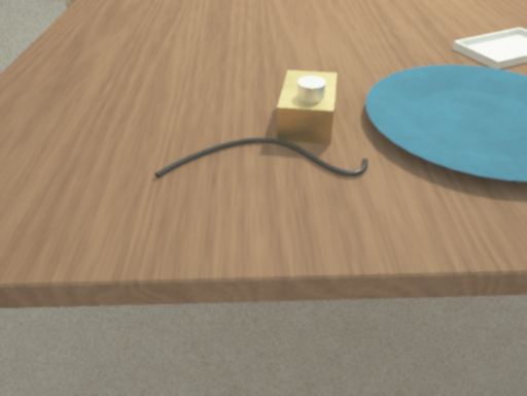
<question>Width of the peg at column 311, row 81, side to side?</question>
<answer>Approximately 0.03 m</answer>
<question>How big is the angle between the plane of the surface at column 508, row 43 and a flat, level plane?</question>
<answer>Approximately 0°</answer>
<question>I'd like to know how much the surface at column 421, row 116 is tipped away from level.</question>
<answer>Approximately 0°</answer>
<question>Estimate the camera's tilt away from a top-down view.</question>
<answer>Approximately 51°</answer>
